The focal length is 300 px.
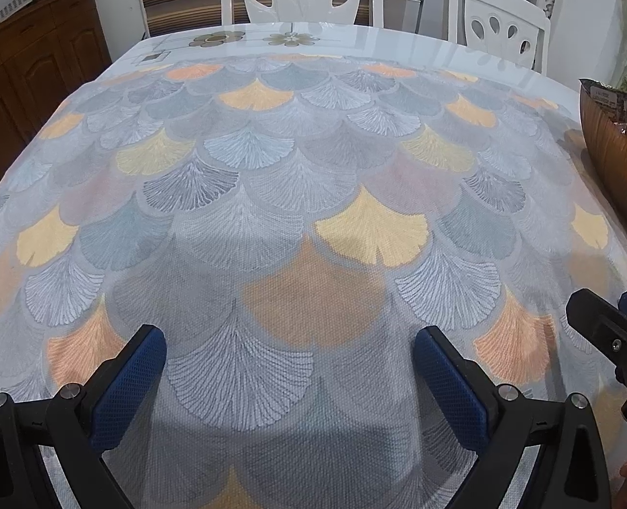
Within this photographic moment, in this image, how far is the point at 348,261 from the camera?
0.130m

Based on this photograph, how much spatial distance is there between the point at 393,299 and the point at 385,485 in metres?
0.075

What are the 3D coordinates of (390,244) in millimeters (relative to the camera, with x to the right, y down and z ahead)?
(36, -4, 137)

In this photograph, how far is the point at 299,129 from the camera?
181 mm

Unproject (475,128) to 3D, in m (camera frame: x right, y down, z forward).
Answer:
(0.137, -0.102, 0.206)

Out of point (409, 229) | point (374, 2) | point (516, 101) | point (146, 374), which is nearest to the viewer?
point (146, 374)

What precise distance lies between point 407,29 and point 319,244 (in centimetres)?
111.6

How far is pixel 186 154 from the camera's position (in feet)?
0.535

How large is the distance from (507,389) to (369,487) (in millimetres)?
57

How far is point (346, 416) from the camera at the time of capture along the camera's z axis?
95 mm

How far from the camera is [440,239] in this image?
14.0 cm

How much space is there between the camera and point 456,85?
24.8 centimetres

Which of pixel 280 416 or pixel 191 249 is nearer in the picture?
pixel 280 416

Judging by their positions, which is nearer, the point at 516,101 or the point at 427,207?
the point at 427,207

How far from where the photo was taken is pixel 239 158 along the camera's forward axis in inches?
6.40

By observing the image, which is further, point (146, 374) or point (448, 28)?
point (448, 28)

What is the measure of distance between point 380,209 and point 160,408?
0.134m

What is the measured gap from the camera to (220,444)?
8.5 cm

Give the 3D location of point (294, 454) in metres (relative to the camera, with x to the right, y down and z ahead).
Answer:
(-0.005, 0.069, 0.086)

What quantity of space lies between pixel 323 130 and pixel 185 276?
12.7 cm

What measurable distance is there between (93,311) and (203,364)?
0.193 feet

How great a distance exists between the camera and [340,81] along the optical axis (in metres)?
0.222

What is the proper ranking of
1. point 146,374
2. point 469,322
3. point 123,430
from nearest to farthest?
point 123,430, point 146,374, point 469,322
